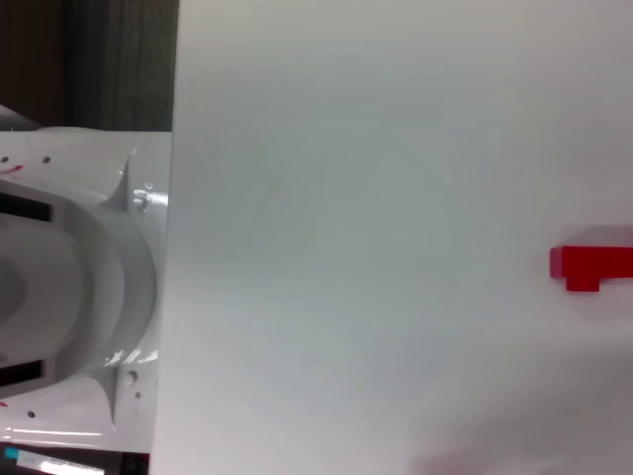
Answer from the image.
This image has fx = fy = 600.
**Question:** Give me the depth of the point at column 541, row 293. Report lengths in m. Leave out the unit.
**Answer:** 0.192

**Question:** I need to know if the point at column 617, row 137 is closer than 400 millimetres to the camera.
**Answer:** Yes

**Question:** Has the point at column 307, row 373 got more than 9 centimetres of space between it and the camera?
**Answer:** Yes

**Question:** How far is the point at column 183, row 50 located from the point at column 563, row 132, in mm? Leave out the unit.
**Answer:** 133

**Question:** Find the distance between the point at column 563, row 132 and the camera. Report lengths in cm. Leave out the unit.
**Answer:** 19.5

